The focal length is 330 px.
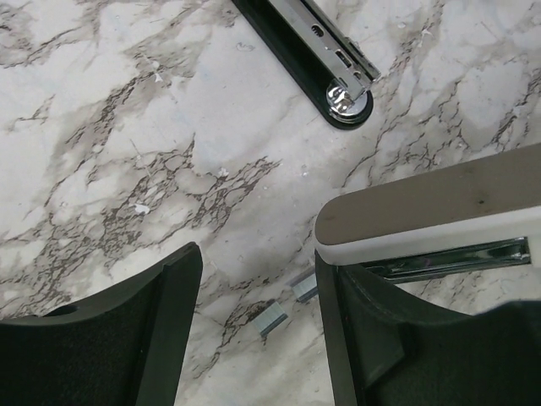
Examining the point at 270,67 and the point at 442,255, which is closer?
the point at 442,255

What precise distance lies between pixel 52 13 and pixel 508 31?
32.7cm

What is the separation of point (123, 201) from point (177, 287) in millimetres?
117

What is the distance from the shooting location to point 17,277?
0.194 meters

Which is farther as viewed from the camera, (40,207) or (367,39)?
(367,39)

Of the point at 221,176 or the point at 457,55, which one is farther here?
the point at 457,55

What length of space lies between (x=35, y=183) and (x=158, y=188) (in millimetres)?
73

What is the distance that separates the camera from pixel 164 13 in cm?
22.1

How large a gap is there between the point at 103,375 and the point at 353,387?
0.195ft

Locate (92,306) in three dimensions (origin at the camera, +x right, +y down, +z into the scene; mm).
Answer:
(-43, 23, 77)

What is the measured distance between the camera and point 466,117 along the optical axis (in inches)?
9.54

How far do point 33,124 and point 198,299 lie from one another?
0.149 metres

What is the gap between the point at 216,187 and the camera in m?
0.214

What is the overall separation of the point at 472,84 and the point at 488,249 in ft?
0.615

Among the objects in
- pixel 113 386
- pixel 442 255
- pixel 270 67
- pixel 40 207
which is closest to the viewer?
pixel 113 386

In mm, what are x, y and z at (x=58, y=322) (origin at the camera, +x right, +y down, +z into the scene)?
(-41, 22, 62)

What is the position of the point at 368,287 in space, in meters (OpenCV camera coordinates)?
(0.026, 0.022, 0.091)

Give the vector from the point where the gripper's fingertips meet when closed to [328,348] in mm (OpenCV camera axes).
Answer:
(27, 34, -27)

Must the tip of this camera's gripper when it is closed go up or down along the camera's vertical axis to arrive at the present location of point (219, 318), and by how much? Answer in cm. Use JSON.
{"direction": "down", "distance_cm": 5.1}

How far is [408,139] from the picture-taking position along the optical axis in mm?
235

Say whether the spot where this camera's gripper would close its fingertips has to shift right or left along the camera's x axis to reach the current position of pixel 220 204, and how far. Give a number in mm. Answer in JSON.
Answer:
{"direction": "left", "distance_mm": 27}

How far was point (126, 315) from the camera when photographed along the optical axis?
0.239 ft

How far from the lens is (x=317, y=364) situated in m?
0.211

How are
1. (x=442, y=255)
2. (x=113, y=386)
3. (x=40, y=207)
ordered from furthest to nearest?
(x=40, y=207) → (x=442, y=255) → (x=113, y=386)

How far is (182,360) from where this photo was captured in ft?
0.381

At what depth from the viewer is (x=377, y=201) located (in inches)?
5.30

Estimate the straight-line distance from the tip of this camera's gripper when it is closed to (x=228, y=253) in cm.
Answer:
6.6
